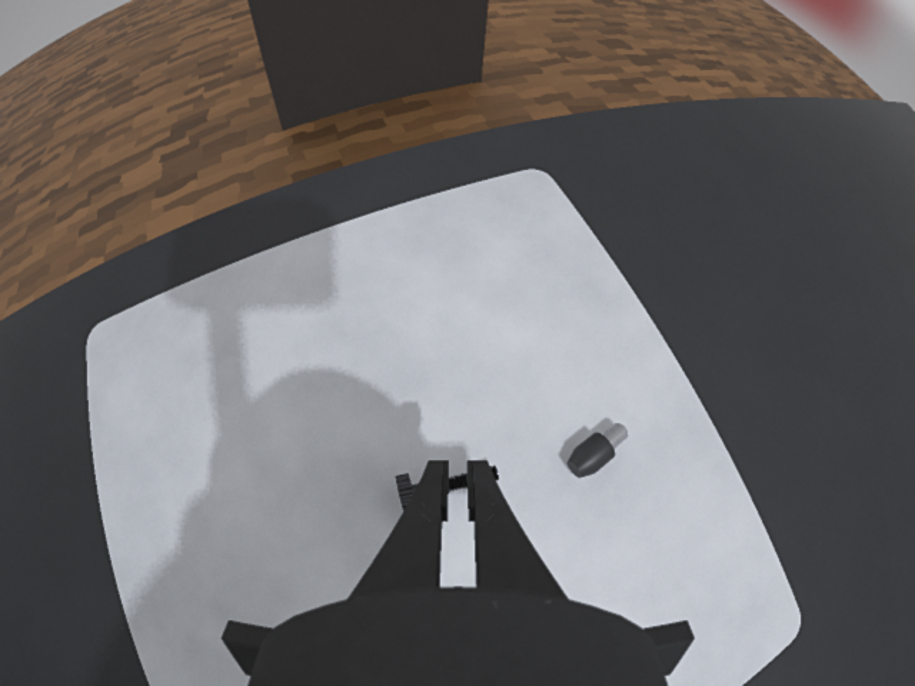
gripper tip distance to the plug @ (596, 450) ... 9.0 centimetres
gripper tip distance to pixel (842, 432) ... 27.4 centimetres
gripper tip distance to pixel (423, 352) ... 10.5 centimetres
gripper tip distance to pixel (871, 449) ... 30.4 centimetres
